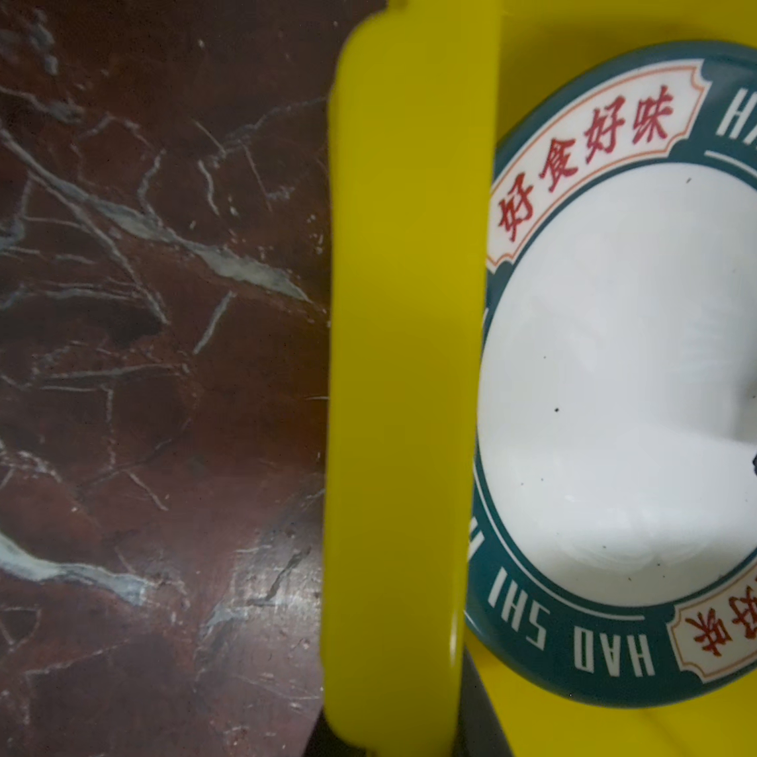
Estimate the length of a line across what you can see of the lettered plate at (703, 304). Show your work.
Physical span ~ 19.7 cm
Edge pixels: (680, 699), (719, 43)
Apparent span = sqrt((719 - 680)**2 + (699 - 43)**2) = 657 px
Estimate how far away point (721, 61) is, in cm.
12.9
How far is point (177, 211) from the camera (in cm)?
13.5
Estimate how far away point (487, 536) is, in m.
0.143
